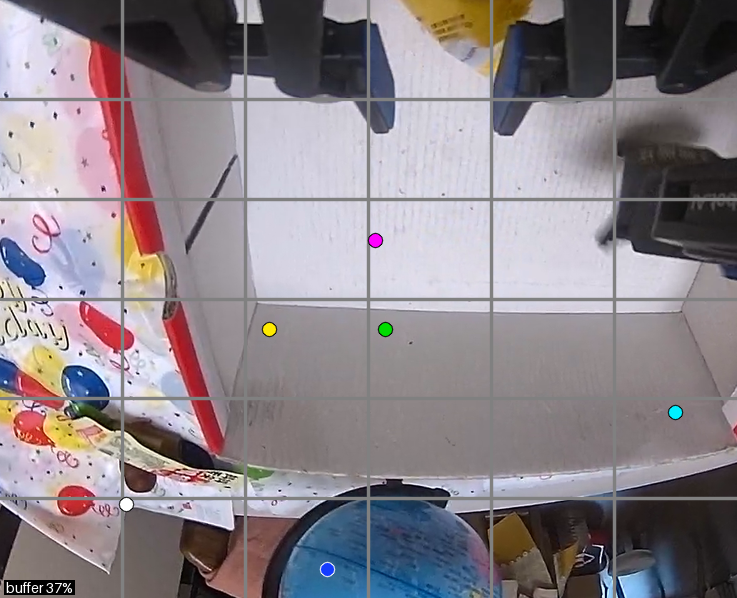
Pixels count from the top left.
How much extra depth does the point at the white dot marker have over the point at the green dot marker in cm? 19.7
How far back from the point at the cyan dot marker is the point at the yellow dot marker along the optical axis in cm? 5.0
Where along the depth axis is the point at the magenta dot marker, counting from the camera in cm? 27.7
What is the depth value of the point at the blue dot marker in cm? 26.3
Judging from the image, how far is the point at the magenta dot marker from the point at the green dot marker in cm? 5.2
